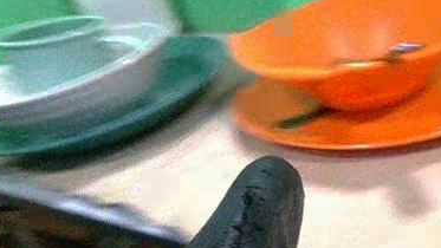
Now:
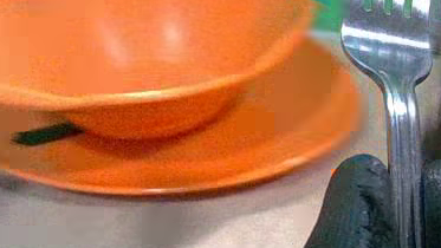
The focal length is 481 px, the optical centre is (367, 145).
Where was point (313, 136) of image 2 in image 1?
out of view
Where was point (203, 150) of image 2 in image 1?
[409, 118]
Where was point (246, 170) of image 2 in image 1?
out of view
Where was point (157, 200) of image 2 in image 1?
[380, 154]
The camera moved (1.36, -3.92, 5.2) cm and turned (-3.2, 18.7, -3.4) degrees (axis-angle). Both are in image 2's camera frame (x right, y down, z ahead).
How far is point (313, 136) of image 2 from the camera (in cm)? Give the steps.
Same point in image 1: out of view, so can't triangulate
Estimated depth ≈ 26.1 cm
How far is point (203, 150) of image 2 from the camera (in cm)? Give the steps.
Same point in image 1: (409, 118)
Lens distortion: small
Without the rotation = (409, 118) rotated by (3.2, -18.7, 3.4) degrees = (252, 88)
Parallax in y = 88 - 150 = -62 px
Pixels from centre = 88 - 145 = -57 px
Depth = (focal length · move down - pixels from centre · move ahead) / parallax = (481 · (-3.92) - (-57) · 5.2) / (-62) = (-1885.52 - (-296.4)) / (-62) = -1589.12 / (-62) = 25.6 cm
